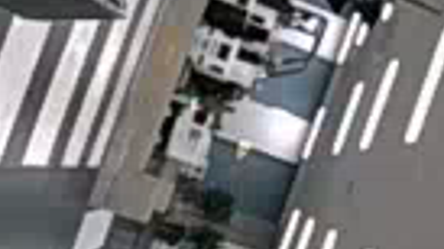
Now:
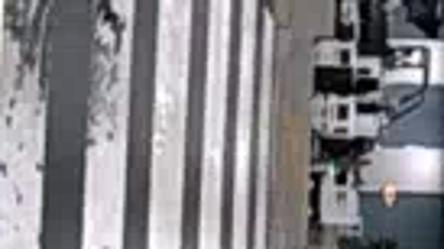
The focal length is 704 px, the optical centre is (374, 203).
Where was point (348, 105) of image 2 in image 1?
[231, 46]
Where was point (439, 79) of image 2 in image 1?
[327, 52]
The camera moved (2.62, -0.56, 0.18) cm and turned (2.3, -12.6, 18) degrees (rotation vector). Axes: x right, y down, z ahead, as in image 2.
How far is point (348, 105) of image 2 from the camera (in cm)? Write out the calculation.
Same point in image 1: (231, 46)
Lens distortion: small
Without the rotation = (231, 46) rotated by (-2.3, 12.6, -18) degrees = (350, 105)
Shift in x = 350 - 348 = 2 px, too small to triangulate
Estimated depth ≈ 940.1 cm
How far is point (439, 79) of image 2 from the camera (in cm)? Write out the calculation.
Same point in image 1: (327, 52)
Lens distortion: small
Without the rotation = (327, 52) rotated by (-2.3, 12.6, -18) degrees = (440, 78)
Shift in x = 440 - 439 = 1 px, too small to triangulate
Estimated depth ≈ 1225.3 cm
